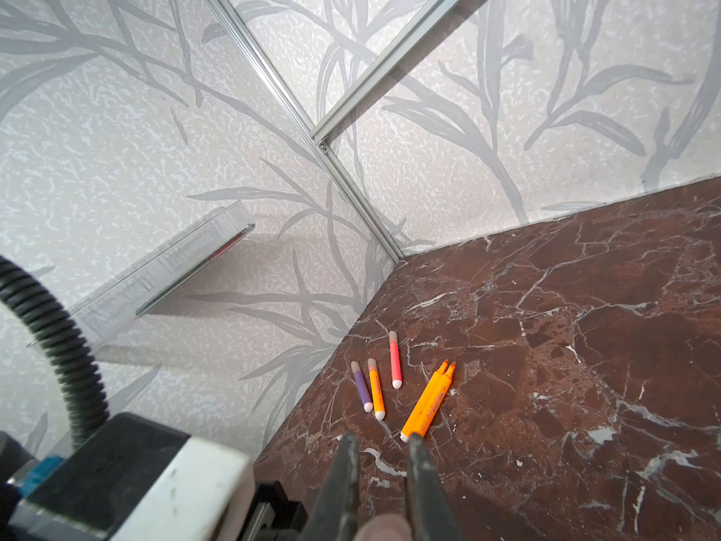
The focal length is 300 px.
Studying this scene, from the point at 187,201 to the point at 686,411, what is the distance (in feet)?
2.602

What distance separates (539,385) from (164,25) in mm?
926

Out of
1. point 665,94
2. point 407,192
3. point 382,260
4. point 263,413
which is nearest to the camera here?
point 665,94

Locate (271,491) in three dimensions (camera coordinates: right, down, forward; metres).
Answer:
(-0.045, 0.105, 0.157)

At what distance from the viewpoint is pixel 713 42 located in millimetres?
340

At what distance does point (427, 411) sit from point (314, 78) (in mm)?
698

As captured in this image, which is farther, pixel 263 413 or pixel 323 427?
pixel 263 413

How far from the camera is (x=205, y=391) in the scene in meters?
0.633

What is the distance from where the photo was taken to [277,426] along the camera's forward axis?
0.698m

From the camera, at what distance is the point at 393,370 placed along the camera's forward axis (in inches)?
19.91

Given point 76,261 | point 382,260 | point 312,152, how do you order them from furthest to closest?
point 382,260 > point 312,152 > point 76,261

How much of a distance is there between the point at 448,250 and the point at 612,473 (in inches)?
20.74

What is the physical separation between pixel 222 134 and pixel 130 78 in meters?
0.174

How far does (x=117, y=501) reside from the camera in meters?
0.079

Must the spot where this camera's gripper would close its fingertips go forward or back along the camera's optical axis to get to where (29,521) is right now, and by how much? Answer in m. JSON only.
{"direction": "back", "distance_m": 0.018}

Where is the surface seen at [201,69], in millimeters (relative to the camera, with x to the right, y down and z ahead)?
(-350, -418, 700)

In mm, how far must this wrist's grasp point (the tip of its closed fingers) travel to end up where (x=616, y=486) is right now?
267

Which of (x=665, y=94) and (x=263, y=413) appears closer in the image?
(x=665, y=94)

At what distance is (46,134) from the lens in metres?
0.550

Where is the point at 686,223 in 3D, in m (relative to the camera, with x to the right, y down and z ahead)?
(0.405, -0.055, 0.355)

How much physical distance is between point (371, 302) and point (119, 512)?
2.360 feet

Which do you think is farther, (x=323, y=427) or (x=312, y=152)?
(x=312, y=152)

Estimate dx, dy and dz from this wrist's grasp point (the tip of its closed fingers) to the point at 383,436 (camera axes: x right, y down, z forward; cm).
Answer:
(2.9, 17.0, 33.6)

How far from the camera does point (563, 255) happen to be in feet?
1.490

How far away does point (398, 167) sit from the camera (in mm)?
734

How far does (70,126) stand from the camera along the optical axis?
1.863 feet

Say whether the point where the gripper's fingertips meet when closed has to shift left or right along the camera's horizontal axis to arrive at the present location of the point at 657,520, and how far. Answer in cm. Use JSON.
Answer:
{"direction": "right", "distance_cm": 20.8}
